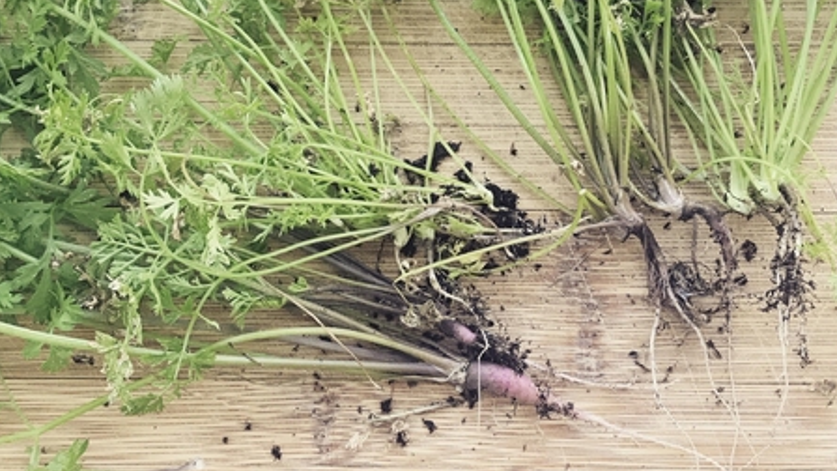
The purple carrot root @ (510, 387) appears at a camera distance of 527 mm.
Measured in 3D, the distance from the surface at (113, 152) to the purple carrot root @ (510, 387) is 157 mm.
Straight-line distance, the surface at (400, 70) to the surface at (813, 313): 165 mm.
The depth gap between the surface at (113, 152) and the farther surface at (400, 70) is 81 mm.
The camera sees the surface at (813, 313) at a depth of 534 mm.
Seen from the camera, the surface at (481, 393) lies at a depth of 531 mm.
